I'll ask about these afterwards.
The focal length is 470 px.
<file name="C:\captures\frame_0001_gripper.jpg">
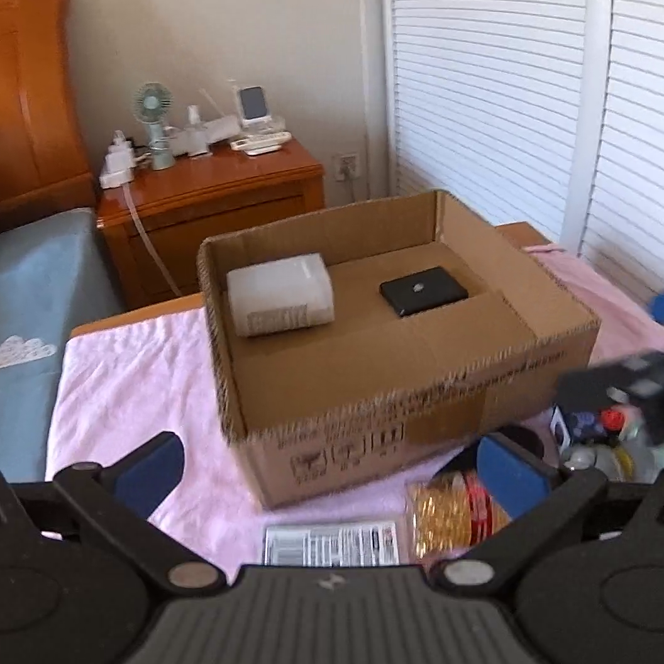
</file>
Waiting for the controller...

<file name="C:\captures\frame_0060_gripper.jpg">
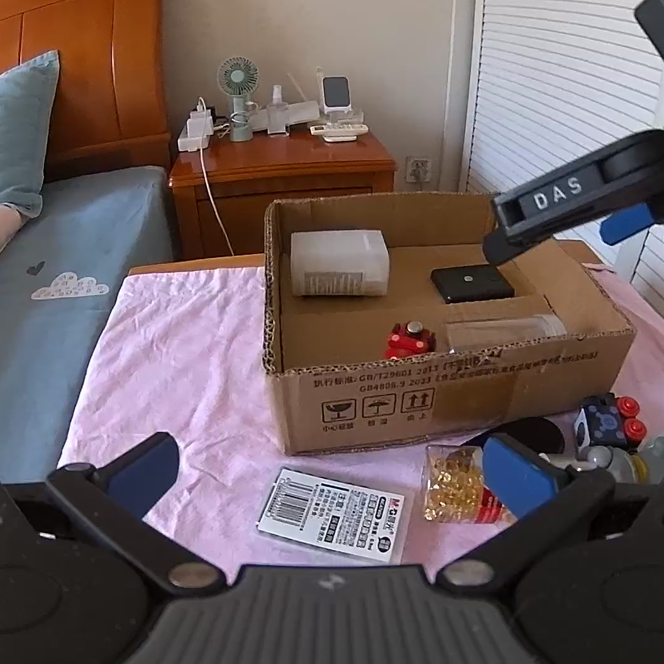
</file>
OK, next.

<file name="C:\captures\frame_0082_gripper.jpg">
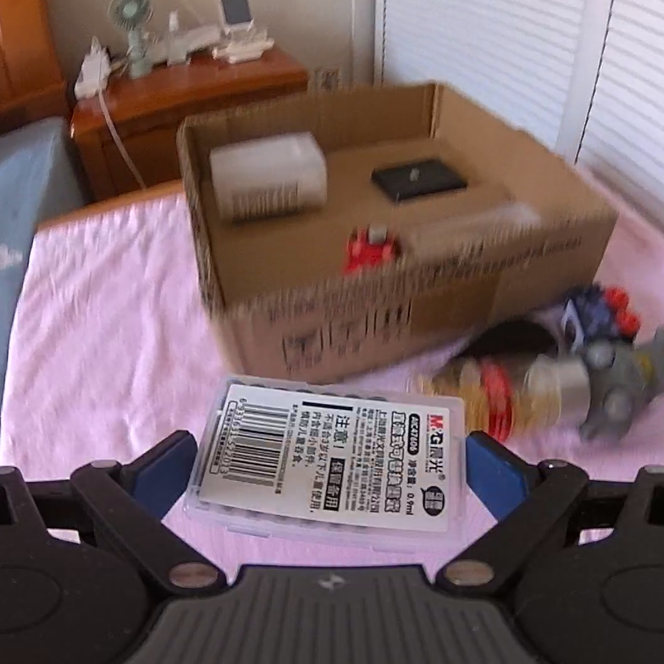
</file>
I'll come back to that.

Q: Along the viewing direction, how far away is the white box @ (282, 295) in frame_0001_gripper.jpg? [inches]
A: 14.6 inches
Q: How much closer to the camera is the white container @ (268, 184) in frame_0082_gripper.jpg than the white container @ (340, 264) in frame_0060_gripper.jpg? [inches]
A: 2.6 inches
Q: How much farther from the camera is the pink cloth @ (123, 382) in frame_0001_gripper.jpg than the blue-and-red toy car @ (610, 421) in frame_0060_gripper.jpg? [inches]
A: 4.1 inches
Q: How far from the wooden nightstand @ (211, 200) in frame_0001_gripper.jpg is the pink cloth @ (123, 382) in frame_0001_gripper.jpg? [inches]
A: 23.0 inches
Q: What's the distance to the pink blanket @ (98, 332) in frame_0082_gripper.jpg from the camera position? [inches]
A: 11.6 inches
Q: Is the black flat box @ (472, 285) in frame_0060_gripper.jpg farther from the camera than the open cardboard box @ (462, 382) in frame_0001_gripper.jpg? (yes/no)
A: yes
